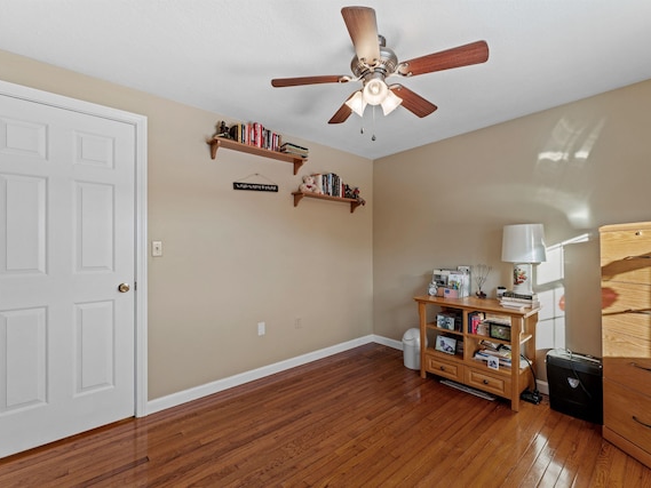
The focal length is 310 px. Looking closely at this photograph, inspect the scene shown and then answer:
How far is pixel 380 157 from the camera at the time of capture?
3.89m

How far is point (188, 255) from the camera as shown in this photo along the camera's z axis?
2.52m

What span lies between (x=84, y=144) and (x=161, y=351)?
1.58 meters

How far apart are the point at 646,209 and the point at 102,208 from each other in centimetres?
378

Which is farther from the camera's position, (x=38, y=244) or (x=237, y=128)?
(x=237, y=128)

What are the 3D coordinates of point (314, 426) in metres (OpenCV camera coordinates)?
(-0.08, 1.28, 2.14)

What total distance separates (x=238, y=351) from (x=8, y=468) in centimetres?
147

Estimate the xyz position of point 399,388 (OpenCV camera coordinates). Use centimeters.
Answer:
(66, 127, 267)

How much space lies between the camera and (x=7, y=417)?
6.11ft

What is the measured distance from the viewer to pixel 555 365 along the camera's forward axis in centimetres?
225

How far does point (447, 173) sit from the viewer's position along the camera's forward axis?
3.23m

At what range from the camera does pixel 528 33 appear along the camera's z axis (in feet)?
5.43

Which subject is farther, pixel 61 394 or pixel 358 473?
pixel 61 394

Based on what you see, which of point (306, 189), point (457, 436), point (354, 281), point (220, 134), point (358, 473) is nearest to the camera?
point (358, 473)

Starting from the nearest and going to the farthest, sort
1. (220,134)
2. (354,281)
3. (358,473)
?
(358,473), (220,134), (354,281)

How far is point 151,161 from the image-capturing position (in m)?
2.35

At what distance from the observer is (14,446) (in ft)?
6.14

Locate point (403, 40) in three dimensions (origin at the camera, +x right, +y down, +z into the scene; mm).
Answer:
(444, -1157, 1727)

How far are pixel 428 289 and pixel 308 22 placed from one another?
8.48 feet

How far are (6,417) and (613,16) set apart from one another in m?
4.03

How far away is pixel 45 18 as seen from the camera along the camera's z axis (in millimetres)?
1605

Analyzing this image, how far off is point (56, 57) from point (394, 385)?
3.42 metres

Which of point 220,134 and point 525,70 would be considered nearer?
point 525,70
